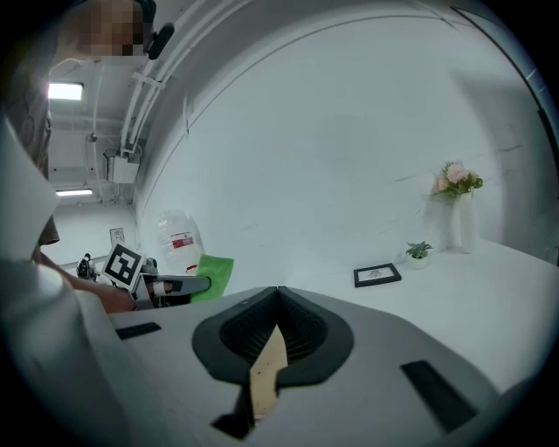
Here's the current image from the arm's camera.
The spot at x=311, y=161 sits 53 cm from the camera.
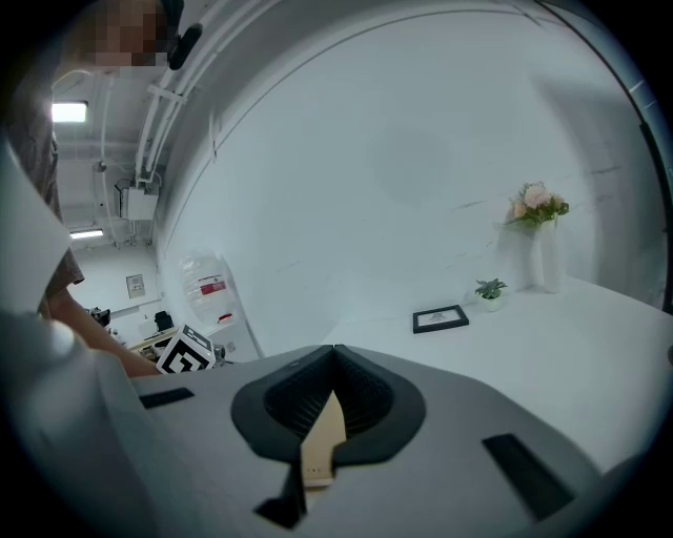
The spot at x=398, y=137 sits 44 cm from the camera.
